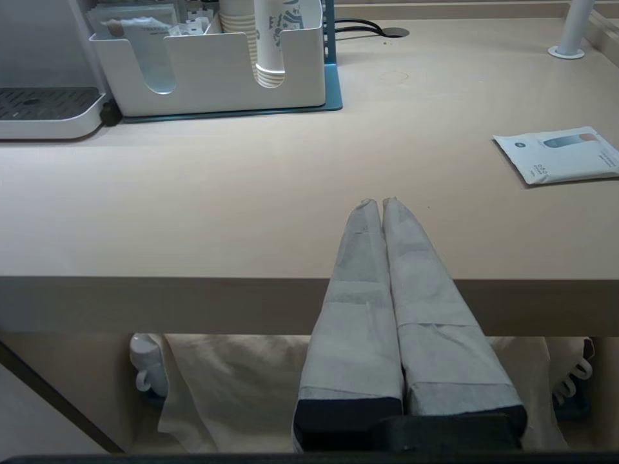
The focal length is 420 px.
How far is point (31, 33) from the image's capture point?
57.1 cm

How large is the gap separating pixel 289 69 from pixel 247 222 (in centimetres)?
23.7

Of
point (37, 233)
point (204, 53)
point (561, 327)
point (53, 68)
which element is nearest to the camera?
point (561, 327)

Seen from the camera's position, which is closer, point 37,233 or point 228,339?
point 37,233

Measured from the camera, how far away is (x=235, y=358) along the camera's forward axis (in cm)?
71.6

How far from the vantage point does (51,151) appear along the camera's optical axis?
21.66 inches

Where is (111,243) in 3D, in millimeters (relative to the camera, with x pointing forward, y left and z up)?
(416, 189, -11)

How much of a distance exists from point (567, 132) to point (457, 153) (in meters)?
0.146

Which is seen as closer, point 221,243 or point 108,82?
point 221,243

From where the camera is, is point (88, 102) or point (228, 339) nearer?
point (88, 102)

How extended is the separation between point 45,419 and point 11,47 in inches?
19.99

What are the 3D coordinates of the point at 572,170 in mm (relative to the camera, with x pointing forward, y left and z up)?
(433, -284, 67)

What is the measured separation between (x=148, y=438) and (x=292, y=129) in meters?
0.614

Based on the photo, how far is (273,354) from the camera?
70.6cm

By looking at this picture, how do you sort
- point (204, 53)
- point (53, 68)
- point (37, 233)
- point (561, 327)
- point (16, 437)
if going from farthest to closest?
1. point (16, 437)
2. point (53, 68)
3. point (204, 53)
4. point (37, 233)
5. point (561, 327)

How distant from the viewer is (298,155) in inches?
19.71

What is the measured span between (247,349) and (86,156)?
37.8 centimetres

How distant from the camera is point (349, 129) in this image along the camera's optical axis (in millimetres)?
538

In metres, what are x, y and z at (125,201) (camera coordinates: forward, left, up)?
(0.463, 0.196, 0.032)

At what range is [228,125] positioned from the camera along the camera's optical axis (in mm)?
564

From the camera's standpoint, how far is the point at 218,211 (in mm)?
437

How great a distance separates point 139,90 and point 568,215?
53.1 cm

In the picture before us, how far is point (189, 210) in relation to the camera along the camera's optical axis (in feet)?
1.452
